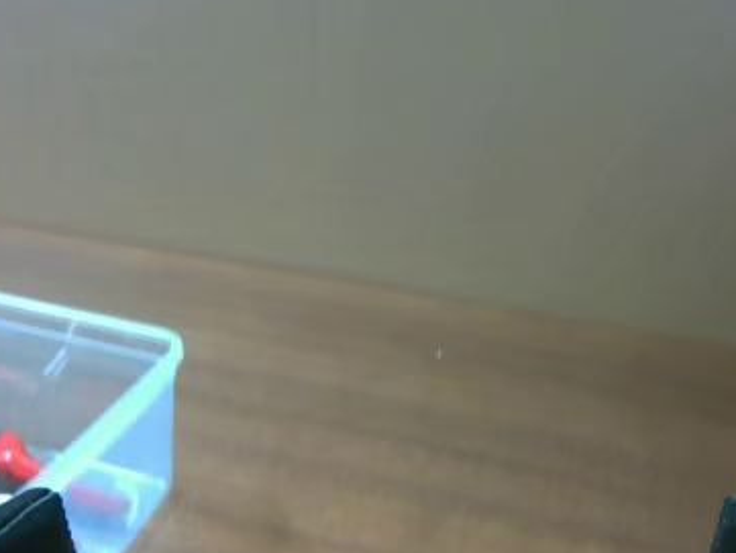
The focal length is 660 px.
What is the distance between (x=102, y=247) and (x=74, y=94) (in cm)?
15.7

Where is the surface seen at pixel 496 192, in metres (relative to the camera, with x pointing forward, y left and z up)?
(0.609, -0.119, 0.077)

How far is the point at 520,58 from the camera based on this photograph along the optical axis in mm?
560

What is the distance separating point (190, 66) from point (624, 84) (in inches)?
15.59

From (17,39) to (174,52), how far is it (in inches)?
6.77

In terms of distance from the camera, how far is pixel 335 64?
0.602 metres

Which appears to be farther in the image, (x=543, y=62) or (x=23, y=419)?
(x=543, y=62)

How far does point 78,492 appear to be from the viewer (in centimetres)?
27.3

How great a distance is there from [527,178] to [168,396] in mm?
387

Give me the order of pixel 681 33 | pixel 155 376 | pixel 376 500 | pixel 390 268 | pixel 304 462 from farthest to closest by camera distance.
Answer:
pixel 390 268 → pixel 681 33 → pixel 304 462 → pixel 376 500 → pixel 155 376

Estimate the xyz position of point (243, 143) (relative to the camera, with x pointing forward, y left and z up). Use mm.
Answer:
(654, 121, 130)

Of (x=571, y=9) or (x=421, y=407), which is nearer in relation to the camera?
(x=421, y=407)

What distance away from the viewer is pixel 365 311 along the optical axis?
619 millimetres

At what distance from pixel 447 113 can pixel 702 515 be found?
0.378 meters

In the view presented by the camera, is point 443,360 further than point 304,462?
Yes

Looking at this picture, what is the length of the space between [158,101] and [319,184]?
179 millimetres

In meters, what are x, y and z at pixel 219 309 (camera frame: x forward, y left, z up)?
(0.602, 0.134, -0.030)

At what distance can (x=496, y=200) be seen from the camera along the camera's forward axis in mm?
612

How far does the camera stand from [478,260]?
639 mm

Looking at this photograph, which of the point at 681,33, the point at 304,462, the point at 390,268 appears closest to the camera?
the point at 304,462

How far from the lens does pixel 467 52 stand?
0.570 m

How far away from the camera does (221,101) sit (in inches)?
25.27

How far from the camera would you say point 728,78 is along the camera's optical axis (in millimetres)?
526
